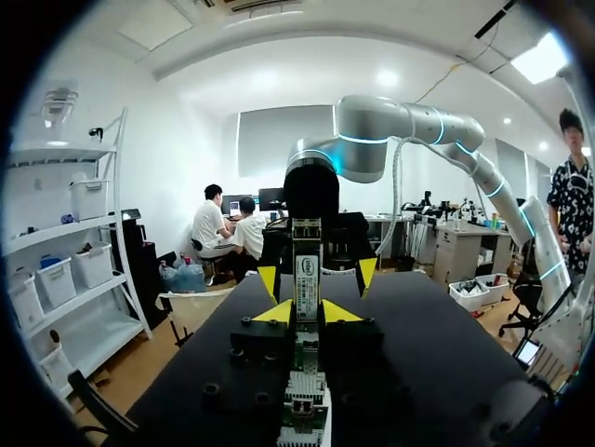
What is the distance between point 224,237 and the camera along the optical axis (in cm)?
222.3

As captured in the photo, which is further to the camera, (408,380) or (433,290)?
(433,290)

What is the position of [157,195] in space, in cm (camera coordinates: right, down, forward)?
(-176.1, -38.7, 180.1)

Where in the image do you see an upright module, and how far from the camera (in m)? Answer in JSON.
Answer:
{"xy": [307, 280], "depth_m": 0.101}

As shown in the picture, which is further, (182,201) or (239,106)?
(239,106)

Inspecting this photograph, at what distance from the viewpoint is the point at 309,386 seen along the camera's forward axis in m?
0.173

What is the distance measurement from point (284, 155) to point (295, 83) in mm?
1176

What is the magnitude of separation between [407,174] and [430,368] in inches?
121.06

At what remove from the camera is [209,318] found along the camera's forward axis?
1.355 feet

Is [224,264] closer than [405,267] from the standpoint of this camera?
No

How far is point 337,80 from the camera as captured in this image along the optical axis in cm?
202.9

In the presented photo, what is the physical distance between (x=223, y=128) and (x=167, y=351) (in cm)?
348.5

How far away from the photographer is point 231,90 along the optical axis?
7.030 feet

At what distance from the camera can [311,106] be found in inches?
109.84

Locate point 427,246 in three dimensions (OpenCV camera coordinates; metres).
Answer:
(1.493, 0.229, 2.085)

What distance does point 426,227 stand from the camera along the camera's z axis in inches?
83.82

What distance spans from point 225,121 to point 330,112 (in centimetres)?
189.9

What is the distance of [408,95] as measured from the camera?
2.103 metres
